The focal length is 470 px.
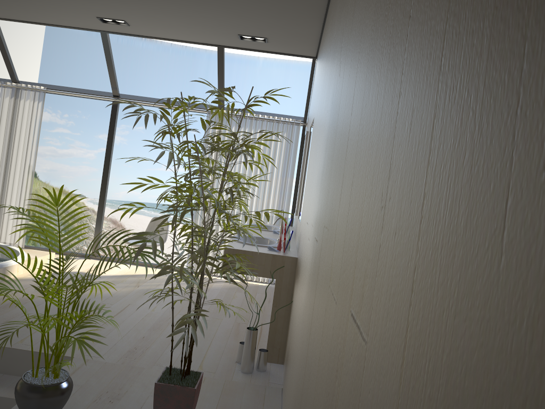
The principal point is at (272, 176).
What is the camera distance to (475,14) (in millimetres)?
399

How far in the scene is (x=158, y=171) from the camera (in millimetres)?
16127

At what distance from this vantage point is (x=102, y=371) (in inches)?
114

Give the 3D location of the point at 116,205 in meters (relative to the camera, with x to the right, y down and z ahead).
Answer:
(-5.21, 0.99, 15.77)

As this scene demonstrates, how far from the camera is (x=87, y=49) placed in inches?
596

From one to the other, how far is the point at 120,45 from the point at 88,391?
48.1ft

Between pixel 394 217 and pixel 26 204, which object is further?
pixel 26 204

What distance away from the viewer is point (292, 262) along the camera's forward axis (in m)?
3.39

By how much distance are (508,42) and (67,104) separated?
16.2 m

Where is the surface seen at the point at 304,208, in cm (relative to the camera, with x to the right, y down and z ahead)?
(22, 23, 329)

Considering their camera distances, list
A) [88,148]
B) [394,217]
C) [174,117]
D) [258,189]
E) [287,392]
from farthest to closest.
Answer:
[88,148], [258,189], [287,392], [174,117], [394,217]

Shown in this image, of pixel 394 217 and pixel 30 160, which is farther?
pixel 30 160

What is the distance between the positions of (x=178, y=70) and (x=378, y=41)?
52.7 ft

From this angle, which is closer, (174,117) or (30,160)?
(174,117)

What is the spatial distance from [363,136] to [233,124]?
5055 millimetres

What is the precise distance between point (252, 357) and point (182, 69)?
46.9 ft

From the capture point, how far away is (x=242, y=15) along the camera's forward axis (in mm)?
4297

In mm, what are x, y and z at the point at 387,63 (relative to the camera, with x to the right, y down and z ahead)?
(192, -188, 784)

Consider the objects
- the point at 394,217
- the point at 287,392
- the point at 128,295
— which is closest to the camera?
the point at 394,217

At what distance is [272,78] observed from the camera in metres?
16.3

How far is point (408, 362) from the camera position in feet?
1.49

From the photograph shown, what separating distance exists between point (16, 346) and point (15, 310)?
79 centimetres

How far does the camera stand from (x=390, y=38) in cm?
79
